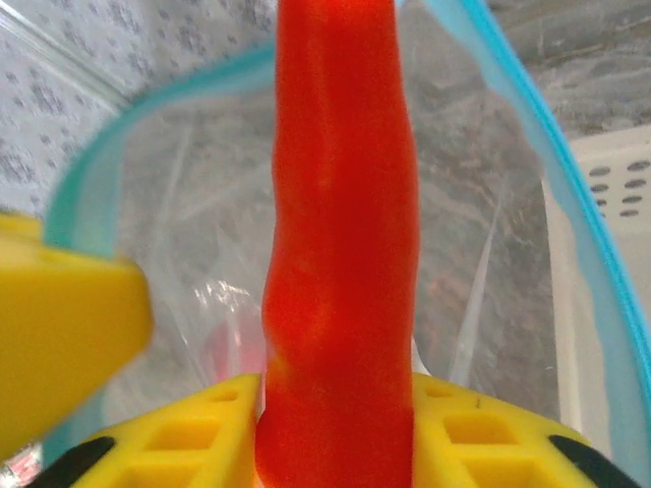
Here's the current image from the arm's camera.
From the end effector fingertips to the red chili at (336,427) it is 0.025 metres.
